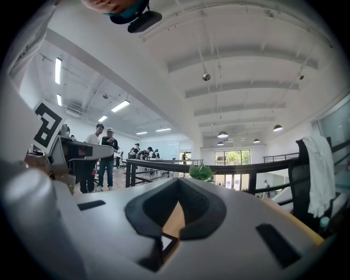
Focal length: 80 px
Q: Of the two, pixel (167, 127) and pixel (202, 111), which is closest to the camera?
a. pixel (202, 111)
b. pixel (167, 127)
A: a.
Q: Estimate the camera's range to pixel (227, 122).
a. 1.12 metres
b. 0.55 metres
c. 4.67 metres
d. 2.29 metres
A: c.
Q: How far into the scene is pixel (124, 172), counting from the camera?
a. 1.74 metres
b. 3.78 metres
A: b.
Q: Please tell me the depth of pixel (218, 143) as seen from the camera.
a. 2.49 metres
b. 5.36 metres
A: b.
